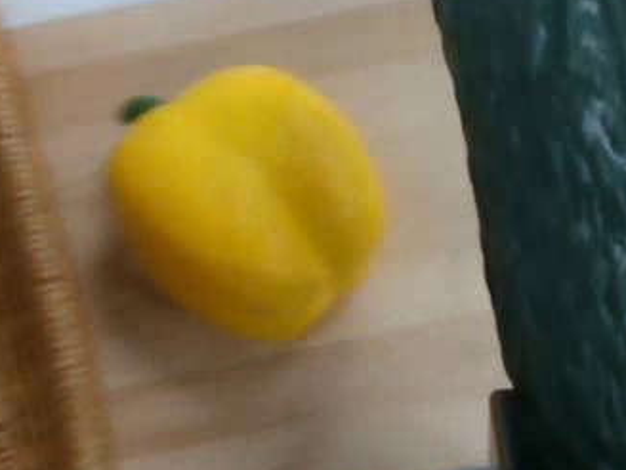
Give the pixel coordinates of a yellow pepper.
249,195

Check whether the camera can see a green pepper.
no

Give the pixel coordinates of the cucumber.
573,172

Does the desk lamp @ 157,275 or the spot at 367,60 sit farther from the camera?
not in view

